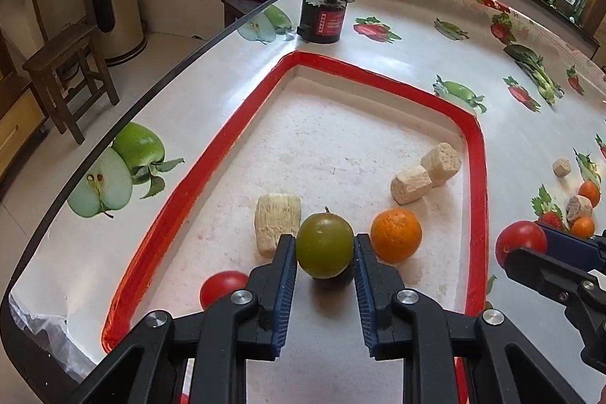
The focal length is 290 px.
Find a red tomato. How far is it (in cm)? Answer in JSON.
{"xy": [225, 282], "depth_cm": 13.6}
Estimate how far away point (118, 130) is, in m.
0.189
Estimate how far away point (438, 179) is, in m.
0.218
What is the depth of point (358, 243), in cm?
11.7
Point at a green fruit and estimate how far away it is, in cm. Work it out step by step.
Pixel: (326, 236)
Endpoints: (296, 244), (353, 244)
Span in the image = 353 - 296 = 57 px
Real span ≈ 2.4 cm
Depth = focal length * real span / span in the image = 290 * 2.4 / 57 = 12.2 cm
